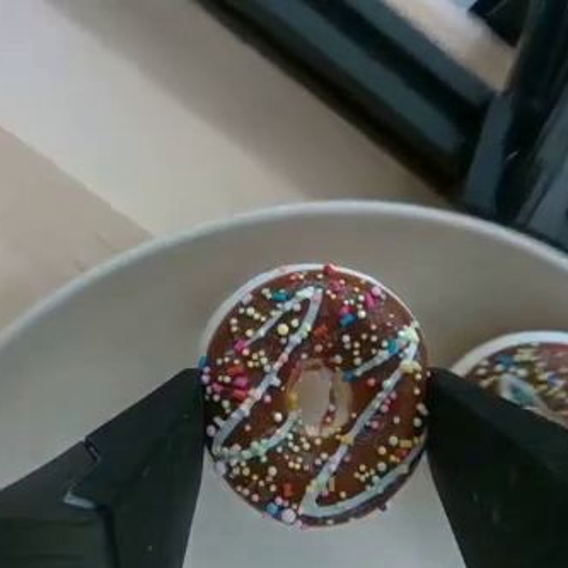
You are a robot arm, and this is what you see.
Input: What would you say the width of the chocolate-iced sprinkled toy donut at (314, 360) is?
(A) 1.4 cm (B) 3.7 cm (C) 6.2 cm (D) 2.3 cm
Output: (B)
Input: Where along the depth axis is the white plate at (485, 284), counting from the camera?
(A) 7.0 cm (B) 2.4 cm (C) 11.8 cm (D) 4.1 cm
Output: (C)
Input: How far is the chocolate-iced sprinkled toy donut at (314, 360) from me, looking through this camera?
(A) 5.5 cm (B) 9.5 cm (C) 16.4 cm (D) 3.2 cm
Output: (B)
